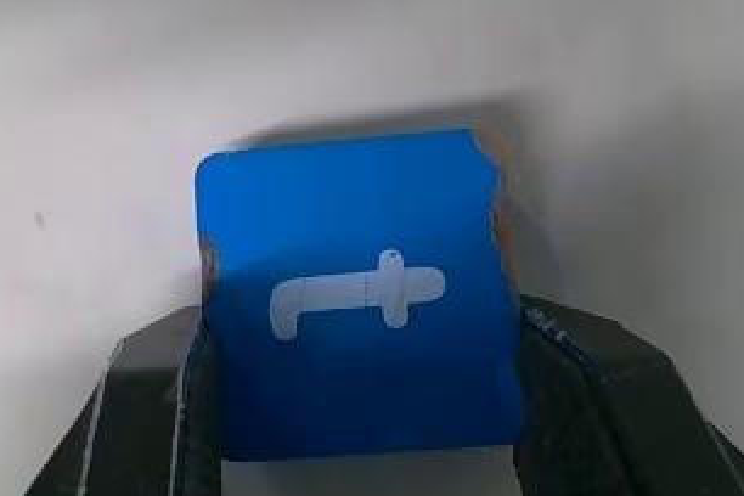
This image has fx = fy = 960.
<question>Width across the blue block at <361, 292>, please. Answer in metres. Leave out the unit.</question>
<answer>0.029</answer>
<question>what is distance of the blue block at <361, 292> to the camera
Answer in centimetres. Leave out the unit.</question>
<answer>9.1</answer>
